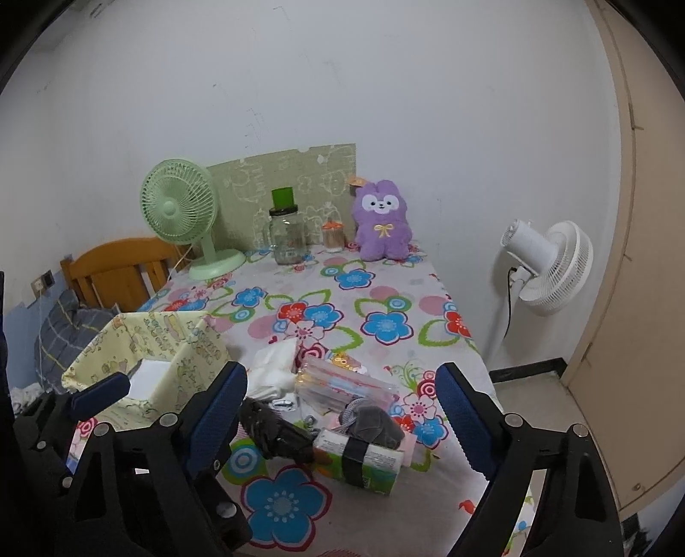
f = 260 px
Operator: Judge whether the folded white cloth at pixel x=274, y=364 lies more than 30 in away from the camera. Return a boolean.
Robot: false
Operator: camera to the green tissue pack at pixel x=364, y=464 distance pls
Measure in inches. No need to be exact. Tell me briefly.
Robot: It's 7 in away.
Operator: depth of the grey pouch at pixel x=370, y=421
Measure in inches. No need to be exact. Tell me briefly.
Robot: Close to 8 in.
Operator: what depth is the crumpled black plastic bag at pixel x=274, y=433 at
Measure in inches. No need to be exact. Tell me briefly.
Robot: About 8 in.
